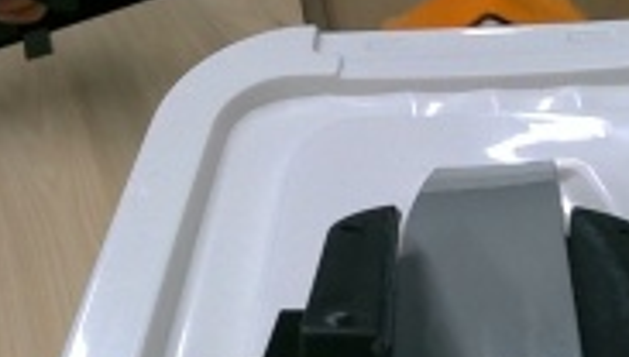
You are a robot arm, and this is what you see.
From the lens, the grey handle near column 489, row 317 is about 0.08 m away.
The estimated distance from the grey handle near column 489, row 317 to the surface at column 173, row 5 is 0.62 m.
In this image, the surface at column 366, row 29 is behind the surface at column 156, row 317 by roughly 0.30 m.
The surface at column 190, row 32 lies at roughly 0.62 m from the camera.
